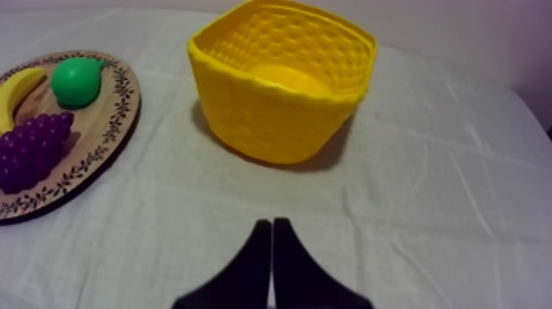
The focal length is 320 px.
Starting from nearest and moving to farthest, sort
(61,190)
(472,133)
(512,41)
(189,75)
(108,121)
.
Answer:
(61,190), (108,121), (189,75), (472,133), (512,41)

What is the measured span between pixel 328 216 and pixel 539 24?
0.750 metres

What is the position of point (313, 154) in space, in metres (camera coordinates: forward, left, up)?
(0.346, -0.030, 0.002)

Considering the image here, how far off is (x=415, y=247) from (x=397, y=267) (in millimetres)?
34

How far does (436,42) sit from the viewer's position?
24.90 inches

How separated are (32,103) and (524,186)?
0.755 metres

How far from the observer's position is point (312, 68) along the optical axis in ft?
1.514

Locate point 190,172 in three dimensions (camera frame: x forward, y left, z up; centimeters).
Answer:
(31.7, 9.7, -1.7)

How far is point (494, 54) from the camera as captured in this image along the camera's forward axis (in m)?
0.636

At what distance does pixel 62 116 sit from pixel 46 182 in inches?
2.88

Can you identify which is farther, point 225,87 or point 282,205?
point 282,205

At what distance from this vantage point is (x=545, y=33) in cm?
57.4

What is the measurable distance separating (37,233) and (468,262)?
1.471 feet

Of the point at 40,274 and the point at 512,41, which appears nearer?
the point at 40,274

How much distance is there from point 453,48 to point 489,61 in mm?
117

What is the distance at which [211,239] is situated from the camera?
0.891 ft

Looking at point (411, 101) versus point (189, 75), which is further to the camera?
point (411, 101)

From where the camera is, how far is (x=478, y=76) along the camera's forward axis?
2.196ft

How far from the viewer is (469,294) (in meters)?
0.274

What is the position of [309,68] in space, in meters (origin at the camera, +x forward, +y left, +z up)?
(0.464, -0.035, 0.130)

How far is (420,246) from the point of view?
1.007 ft

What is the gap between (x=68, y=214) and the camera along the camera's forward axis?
9.90 inches

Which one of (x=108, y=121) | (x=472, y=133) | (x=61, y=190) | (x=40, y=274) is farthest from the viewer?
(x=472, y=133)
